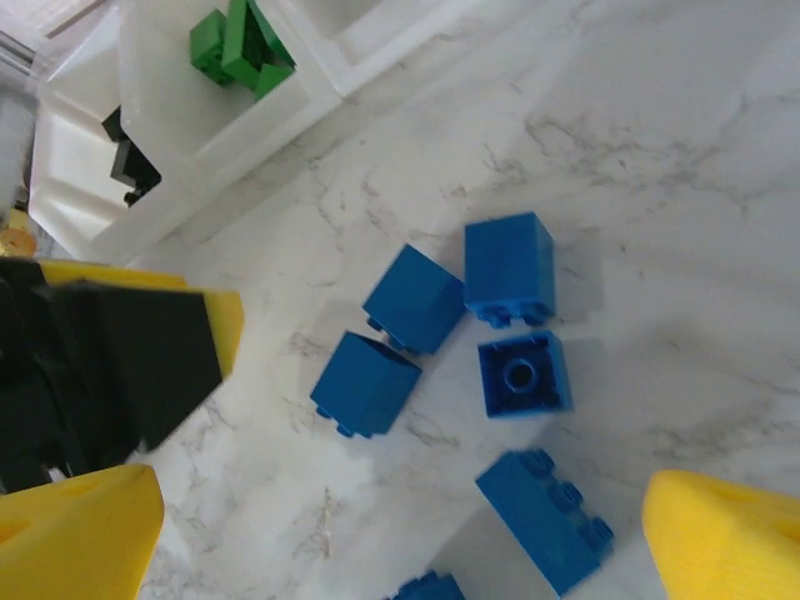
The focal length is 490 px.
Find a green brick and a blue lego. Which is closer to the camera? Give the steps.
Green brick: at (206, 38), depth ≈ 37.0 cm
Blue lego: at (509, 250), depth ≈ 20.7 cm
Depths: 20.7 < 37.0
Closer: blue lego
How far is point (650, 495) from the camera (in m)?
0.09
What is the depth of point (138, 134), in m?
0.32
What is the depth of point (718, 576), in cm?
7.4
